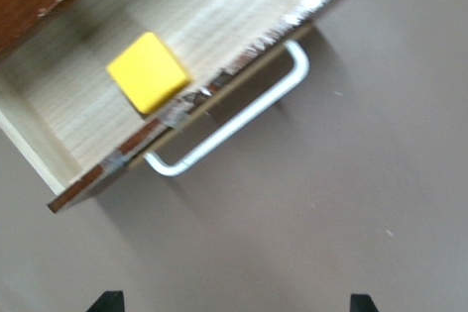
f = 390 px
Seen from the reverse side of a transparent slide of this photo, which side of the handle located at (x=235, y=123) is the block located at (x=147, y=72) on: right or left?
Answer:
right
Scanning the photo from top to bottom, do you reach the handle located at (x=235, y=123) before the block located at (x=147, y=72)?
Answer:
no
If you're looking at the handle located at (x=235, y=123) in the image and want to look at the block located at (x=147, y=72) next, which way do you shift your gaze, right or left?
Answer:
left
